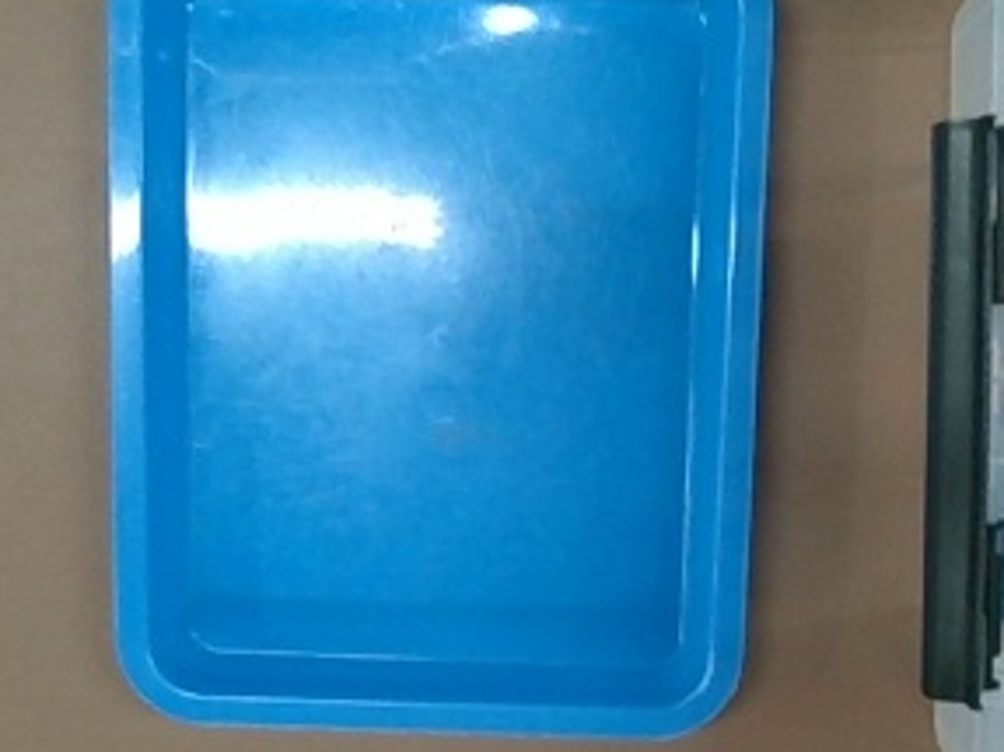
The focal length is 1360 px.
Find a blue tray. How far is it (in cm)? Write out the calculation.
Location: (442, 159)
Endpoints: (112, 311), (755, 333)
Span in the image = sqrt((755 - 112)^2 + (333 - 311)^2) = 643 px
Physical span: about 26.4 cm
Distance from the camera = focal length * physical span / span in the image = 1360 * 26.4 / 643 = 55.8 cm
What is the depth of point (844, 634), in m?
0.60
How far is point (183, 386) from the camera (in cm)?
57.6
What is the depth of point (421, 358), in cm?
57.9
